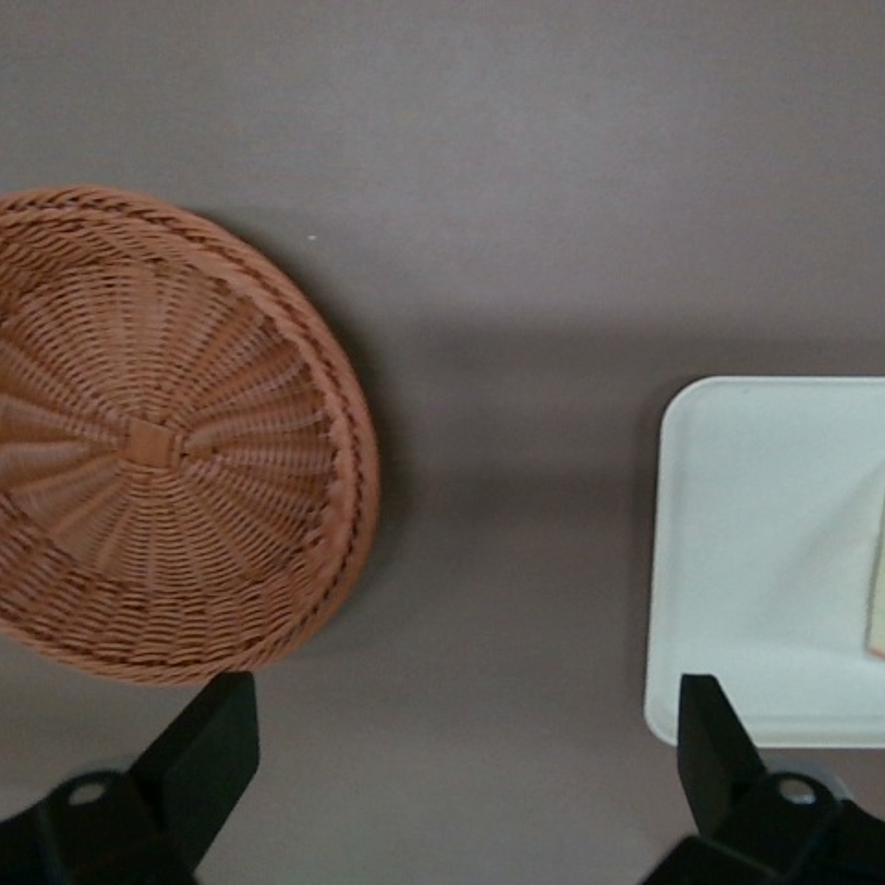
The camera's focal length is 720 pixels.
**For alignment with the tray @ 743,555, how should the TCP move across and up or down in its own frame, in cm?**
right by 15.6cm / down by 6.6cm

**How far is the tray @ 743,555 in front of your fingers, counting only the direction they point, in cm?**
29.6cm

